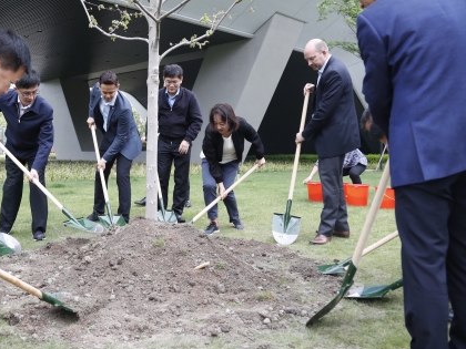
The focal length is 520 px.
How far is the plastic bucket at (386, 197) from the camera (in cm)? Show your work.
Edges: (387, 186), (387, 208)
Physical span ≈ 30.5 cm
Span in pixels = 208 - 186 = 22 px
Distance = focal length × physical span / span in pixels = 520 × 30.5 / 22 = 720.9 cm
